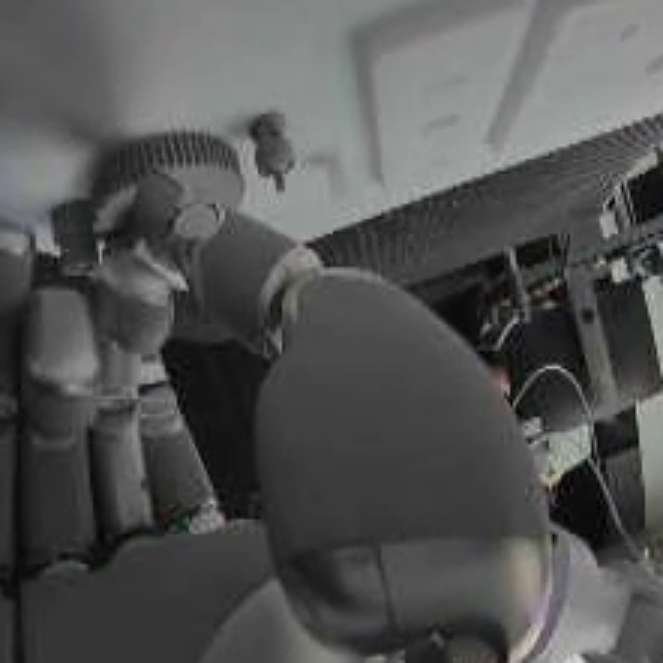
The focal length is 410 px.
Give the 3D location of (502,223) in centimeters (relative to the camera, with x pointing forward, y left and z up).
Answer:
(43.9, -19.4, 9.2)

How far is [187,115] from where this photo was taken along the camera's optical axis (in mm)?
116

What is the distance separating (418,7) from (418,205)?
7.53 inches

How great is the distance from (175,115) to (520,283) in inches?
50.52

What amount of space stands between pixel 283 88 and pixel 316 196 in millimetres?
94

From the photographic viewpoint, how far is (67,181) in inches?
4.83

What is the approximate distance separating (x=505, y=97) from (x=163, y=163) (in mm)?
139

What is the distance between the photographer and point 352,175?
0.664 feet

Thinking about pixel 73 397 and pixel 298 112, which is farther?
pixel 298 112

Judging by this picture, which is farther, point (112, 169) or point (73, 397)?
point (112, 169)

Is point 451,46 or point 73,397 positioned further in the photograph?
point 451,46

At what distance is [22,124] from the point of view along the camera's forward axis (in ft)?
0.289

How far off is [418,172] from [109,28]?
17.0 centimetres

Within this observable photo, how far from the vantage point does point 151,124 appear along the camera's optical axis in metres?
0.113

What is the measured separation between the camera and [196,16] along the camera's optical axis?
0.268ft

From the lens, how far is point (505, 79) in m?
0.143

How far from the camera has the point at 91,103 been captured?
0.307ft

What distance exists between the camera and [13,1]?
0.179 feet

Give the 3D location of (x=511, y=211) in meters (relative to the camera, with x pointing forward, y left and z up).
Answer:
(0.396, -0.186, 0.093)

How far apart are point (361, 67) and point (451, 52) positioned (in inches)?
1.15

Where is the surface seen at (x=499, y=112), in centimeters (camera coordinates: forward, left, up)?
(16.8, -7.8, 7.5)
